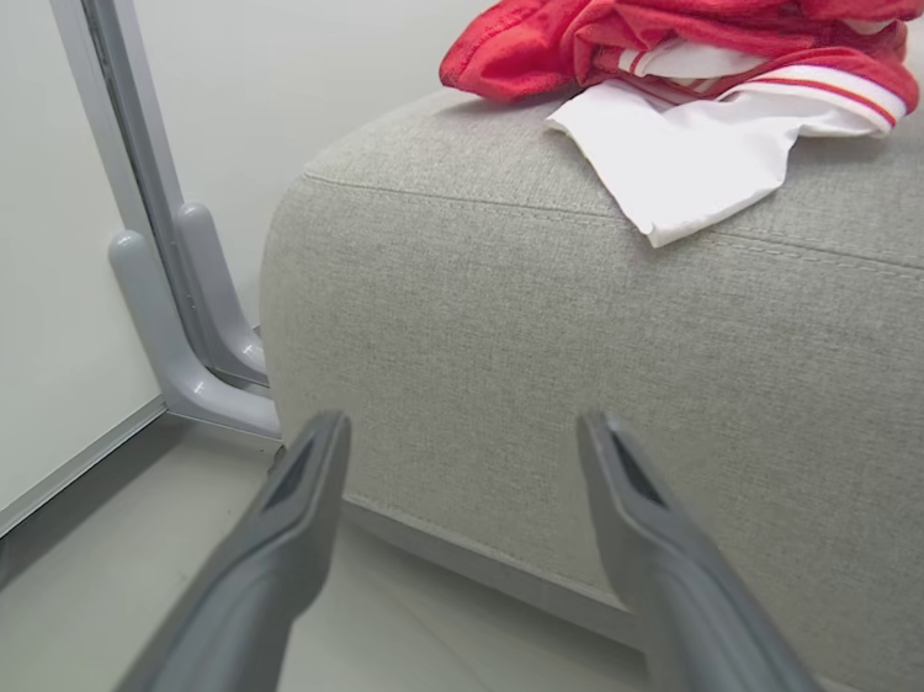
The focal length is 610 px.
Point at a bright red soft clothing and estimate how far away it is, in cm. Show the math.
Position in the image: (780, 9)
Edges: (471, 23), (905, 34)
Size in the image = √((905 − 471)² + (34 − 23)²) = 434 px
True size ≈ 21.8 cm
Distance = focal length × true size / size in the image = 610 × 21.8 / 434 = 30.6 cm
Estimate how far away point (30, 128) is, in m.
0.443
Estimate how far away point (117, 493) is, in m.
0.613
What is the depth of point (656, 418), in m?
0.279
